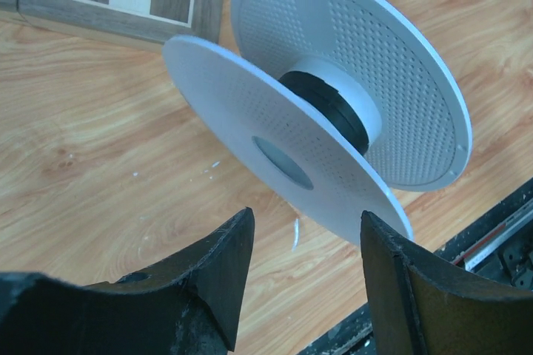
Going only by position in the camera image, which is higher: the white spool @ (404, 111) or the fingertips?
the white spool @ (404, 111)
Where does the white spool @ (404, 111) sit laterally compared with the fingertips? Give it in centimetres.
5.3 centimetres right
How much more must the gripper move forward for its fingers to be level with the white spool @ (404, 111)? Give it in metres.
~0.058 metres
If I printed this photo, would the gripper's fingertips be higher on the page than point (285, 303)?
yes
